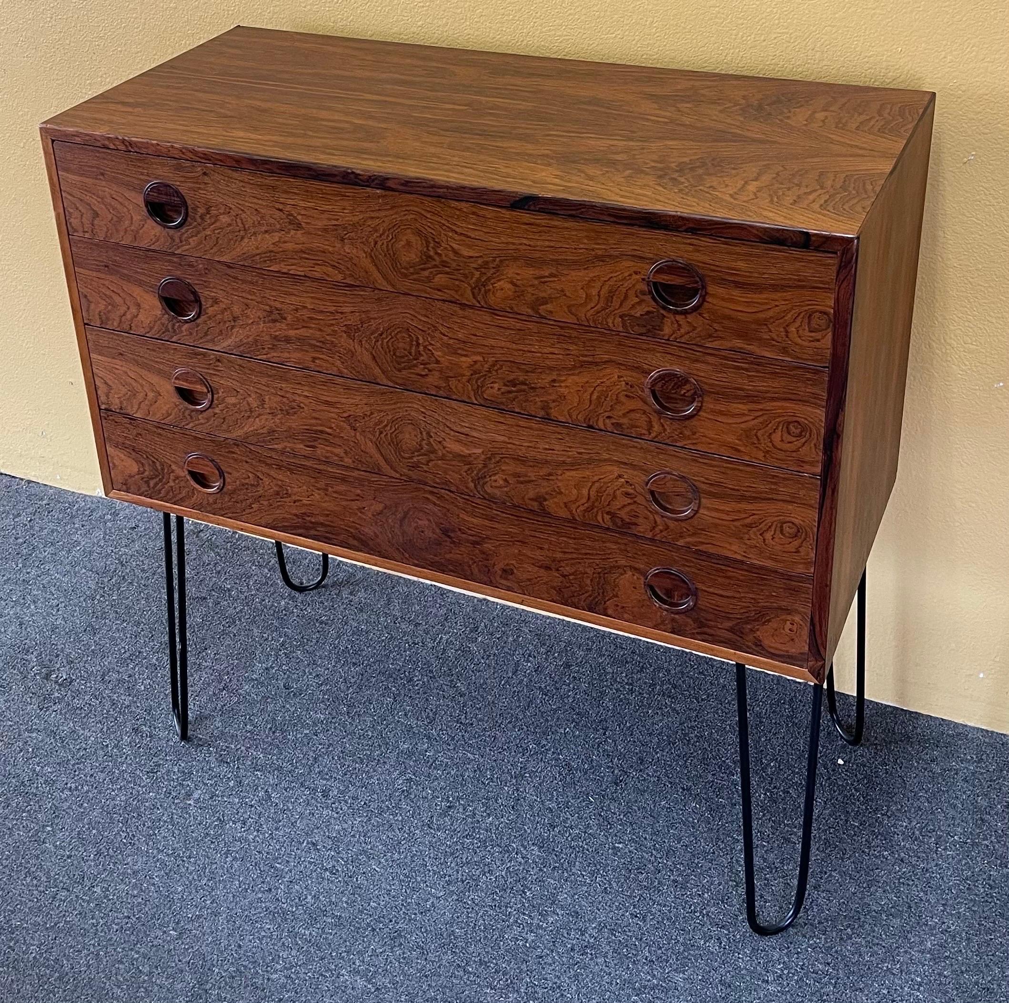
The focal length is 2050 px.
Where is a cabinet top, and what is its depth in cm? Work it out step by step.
Position in the image: (520, 130)
Endpoints: (55, 118), (890, 166)
Span in the image = sqrt((890 - 55)**2 + (166 - 118)**2) = 836 px
Real span ~ 89.6 cm
Depth = focal length * real span / span in the image = 2050 * 89.6 / 836 = 219.7 cm
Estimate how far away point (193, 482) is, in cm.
243.1
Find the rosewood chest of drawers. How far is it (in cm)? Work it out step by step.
Position in the image: (509, 319)
Endpoints: (61, 228), (902, 404)
Span in the image = sqrt((902 - 61)**2 + (404 - 228)**2) = 859 px
Real span ~ 91.8 cm
Depth = focal length * real span / span in the image = 2050 * 91.8 / 859 = 219.1 cm
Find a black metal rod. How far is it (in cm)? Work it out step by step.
Position in the image: (748, 807)
Endpoints: (740, 662), (778, 932)
Span in the image = sqrt((778 - 740)**2 + (932 - 662)**2) = 273 px
Real span ~ 31.4 cm
Depth = focal length * real span / span in the image = 2050 * 31.4 / 273 = 235.8 cm
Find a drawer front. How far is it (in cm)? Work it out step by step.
Position in the image: (461, 251)
Endpoints: (62, 185), (831, 312)
Span in the image = sqrt((831 - 62)**2 + (312 - 185)**2) = 779 px
Real span ~ 79.9 cm
Depth = focal length * real span / span in the image = 2050 * 79.9 / 779 = 210.3 cm
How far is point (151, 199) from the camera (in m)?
2.233
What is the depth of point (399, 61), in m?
2.436
